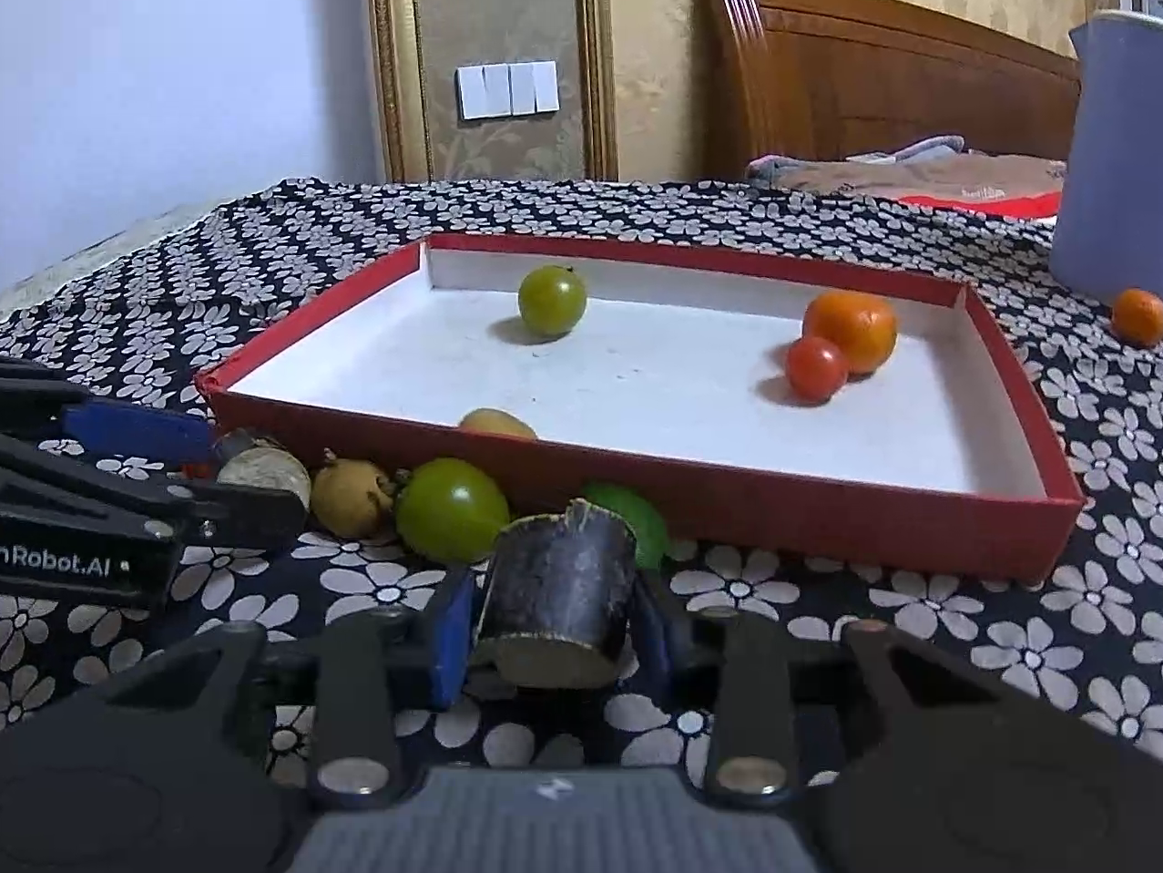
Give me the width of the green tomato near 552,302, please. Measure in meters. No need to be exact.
0.03 meters.

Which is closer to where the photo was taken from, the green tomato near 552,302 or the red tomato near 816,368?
The red tomato.

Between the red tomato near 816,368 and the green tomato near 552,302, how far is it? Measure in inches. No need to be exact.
5 inches.

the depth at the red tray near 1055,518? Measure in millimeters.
159 millimeters.

